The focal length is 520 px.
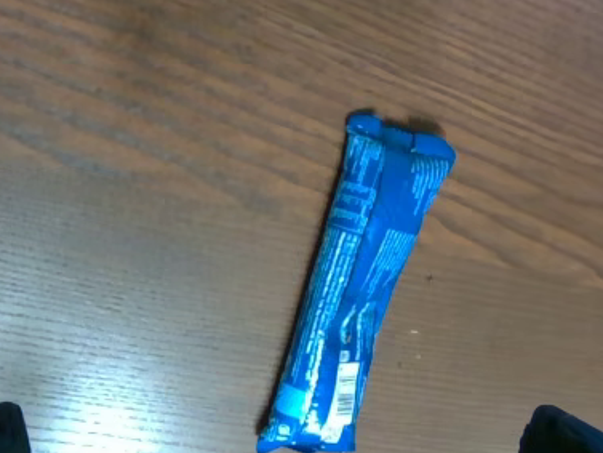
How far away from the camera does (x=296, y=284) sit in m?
0.297

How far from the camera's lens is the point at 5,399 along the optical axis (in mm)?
255

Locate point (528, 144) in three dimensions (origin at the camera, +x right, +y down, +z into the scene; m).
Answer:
(0.140, -0.050, 0.332)

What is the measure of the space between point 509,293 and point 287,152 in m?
0.180

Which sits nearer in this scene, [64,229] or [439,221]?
[64,229]

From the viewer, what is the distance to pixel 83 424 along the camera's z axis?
10.68 inches

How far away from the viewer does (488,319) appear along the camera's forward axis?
1.137 feet

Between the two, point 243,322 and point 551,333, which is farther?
point 551,333

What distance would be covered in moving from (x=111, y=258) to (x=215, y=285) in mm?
57

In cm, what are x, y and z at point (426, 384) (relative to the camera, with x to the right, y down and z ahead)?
(8.1, 10.4, 34.0)

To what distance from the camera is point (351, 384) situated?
0.936ft

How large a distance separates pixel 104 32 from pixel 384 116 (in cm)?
15.1

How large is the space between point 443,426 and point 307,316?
0.144 m

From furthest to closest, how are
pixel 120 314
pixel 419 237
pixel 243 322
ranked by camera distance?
pixel 419 237 → pixel 243 322 → pixel 120 314

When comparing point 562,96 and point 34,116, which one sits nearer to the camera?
point 34,116

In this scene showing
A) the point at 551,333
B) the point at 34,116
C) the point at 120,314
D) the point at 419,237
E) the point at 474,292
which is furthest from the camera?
the point at 551,333

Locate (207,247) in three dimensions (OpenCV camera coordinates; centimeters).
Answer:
(-5.1, 1.1, 27.6)

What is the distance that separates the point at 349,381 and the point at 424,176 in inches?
4.64

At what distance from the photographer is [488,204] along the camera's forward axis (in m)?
0.330

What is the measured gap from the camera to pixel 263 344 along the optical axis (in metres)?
0.297

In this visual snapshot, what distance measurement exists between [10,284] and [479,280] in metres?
0.273

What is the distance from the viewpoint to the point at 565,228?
0.353m

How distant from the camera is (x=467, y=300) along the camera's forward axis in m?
0.339
